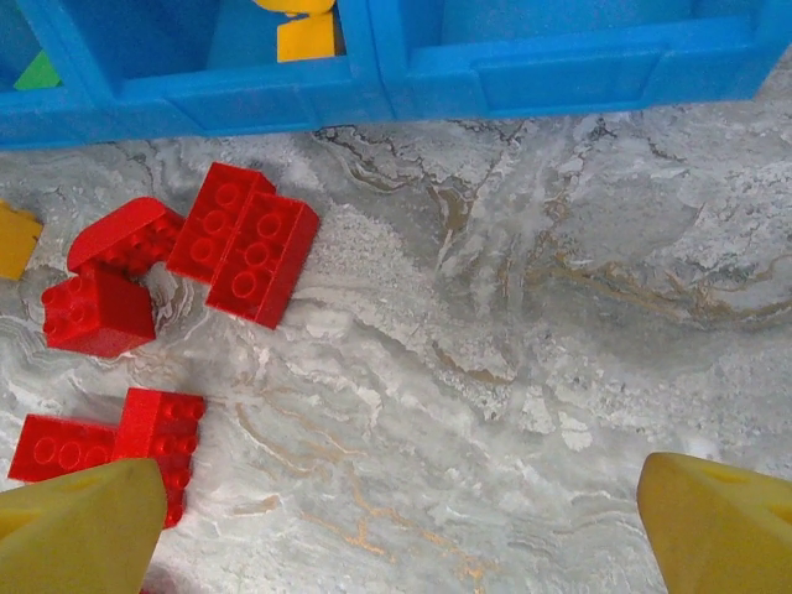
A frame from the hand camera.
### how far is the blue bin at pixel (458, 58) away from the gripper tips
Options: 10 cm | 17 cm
17 cm

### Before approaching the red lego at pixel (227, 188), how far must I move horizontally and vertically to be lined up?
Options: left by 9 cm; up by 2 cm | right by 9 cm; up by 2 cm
left by 9 cm; up by 2 cm

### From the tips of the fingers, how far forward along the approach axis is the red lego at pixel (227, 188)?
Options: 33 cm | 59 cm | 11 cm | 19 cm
19 cm

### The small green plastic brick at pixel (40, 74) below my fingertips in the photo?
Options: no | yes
no

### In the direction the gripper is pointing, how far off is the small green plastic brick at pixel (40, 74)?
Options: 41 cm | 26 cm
26 cm

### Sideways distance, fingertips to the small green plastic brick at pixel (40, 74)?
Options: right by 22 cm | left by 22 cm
left by 22 cm

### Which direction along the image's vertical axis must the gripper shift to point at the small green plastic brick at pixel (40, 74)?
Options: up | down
up

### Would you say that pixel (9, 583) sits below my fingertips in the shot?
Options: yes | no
yes

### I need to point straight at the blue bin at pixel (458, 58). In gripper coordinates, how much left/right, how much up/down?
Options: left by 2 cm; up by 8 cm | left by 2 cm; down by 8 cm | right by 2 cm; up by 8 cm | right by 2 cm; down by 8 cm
right by 2 cm; up by 8 cm

